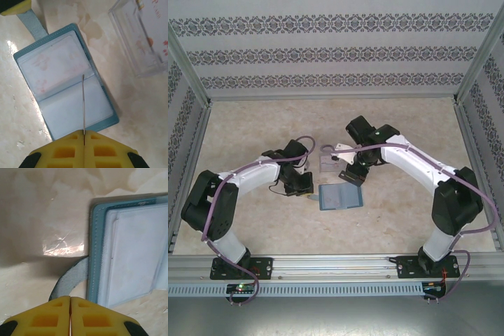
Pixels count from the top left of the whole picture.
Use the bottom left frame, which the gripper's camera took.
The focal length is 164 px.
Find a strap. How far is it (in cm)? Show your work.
Position in the image: (66, 283)
Endpoints: (48, 300), (88, 265)
Size in the image = sqrt((88 - 48)^2 + (300 - 265)^2) = 53 px
Actual size: about 4.2 cm
Depth = focal length * actual size / size in the image = 164 * 4.2 / 53 = 13.0 cm
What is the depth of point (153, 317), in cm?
22.3
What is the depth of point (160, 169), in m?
0.12
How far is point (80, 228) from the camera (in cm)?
11.6
